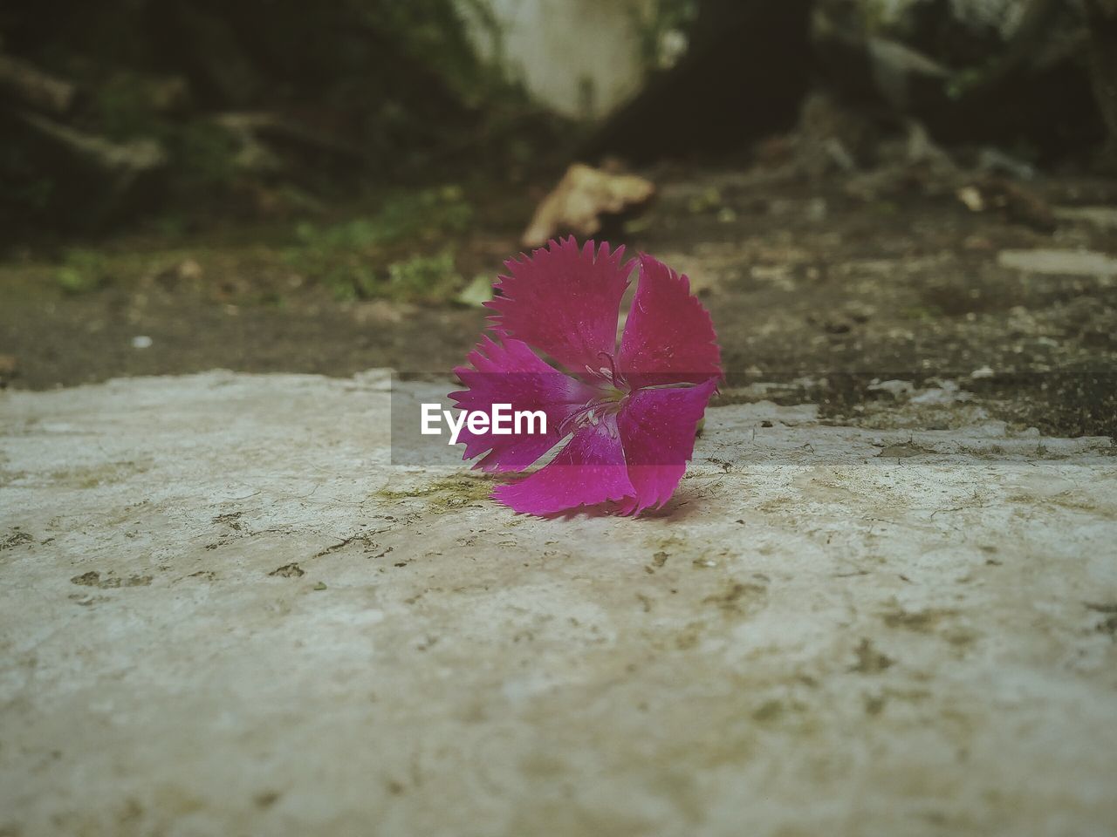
> Which is nearer to us in this shot, the pink flower at (591, 378) or pixel (984, 677)? Return JSON.
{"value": "pixel (984, 677)"}
> Which is nearer to us in this shot, the flower petal at (565, 302) or the rock at (585, 203)? Return JSON.
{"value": "flower petal"}
> Which is nearer to us in this shot, pixel (519, 707) or pixel (63, 173)? Return JSON.
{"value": "pixel (519, 707)"}
